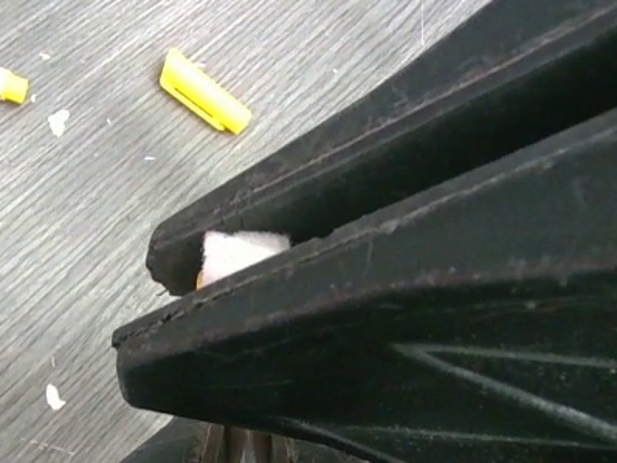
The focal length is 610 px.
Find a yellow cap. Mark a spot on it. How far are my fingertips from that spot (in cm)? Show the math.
Where the fingertips would meet: at (244, 386), depth ≈ 14.9 cm
Yellow cap: at (182, 78), depth ≈ 24.9 cm
Forward = object depth - fingertip depth = 24.9 - 14.9 = 10.0 cm
Right of the fingertips ≈ -2.7 cm
Down from the fingertips ≈ -11.5 cm
Total distance = sqrt(forward^2 + right^2 + down^2) = sqrt(10.0^2 + (-2.7)^2 + (-11.5)^2) = 15.5 cm
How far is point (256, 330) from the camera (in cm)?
6.4
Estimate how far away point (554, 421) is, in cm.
7.0
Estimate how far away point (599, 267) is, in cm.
4.4
